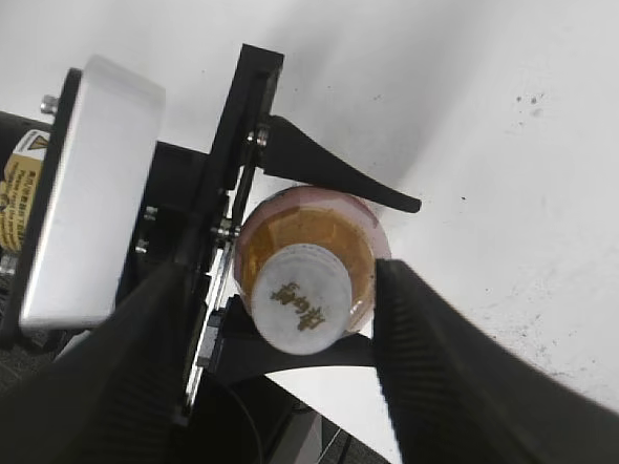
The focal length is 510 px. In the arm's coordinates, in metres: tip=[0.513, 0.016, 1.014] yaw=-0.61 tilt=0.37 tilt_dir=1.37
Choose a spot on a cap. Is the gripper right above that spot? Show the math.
Cap: at (304, 300)
Spot straight below the gripper: (294, 270)
Error right in the picture ≈ 0.004 m
Error up in the picture ≈ -0.009 m
Picture right, in the arm's axes = (cos(yaw), sin(yaw)) = (cos(-0.61), sin(-0.61)) = (0.820, -0.573)
Picture up, in the arm's axes = (-sin(yaw), cos(yaw)) = (0.573, 0.820)
Move = error right × picture right + error up × picture up = 0.004 × (0.820, -0.573) + (-0.009) × (0.573, 0.820) = (-0.002, -0.010) m
New position = tip + move = (0.513, 0.016) + (-0.002, -0.010) = (0.511, 0.006) m
Length of the move = √((-0.002)² + (-0.010)²) = 0.010 m
Lined up (within 0.02 m)? 0.010 < 0.02, so yes
